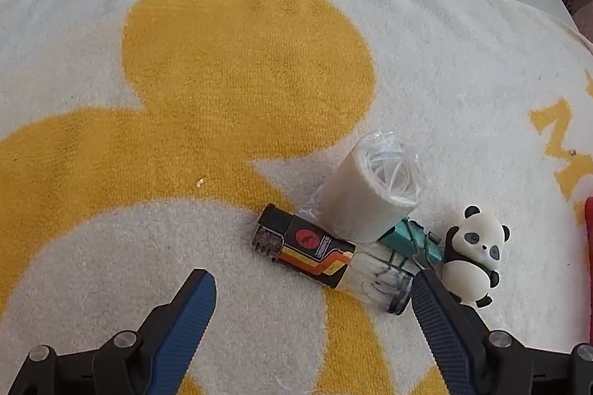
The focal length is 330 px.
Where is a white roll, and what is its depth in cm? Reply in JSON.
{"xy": [377, 185], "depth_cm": 12.2}
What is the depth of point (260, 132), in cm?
16.5
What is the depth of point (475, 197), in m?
0.18
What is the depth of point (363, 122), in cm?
17.9
